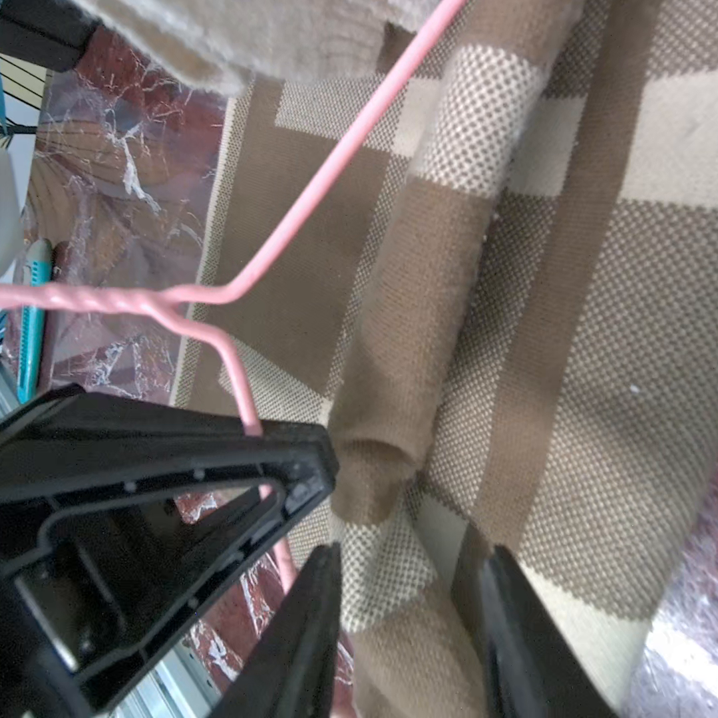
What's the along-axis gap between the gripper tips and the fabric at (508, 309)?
The fabric at (508, 309): 80 mm.

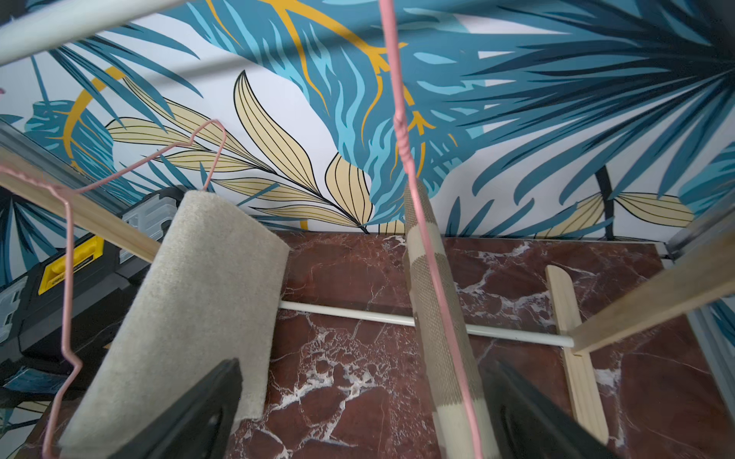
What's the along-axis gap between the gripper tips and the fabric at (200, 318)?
The fabric at (200, 318): 188 mm.

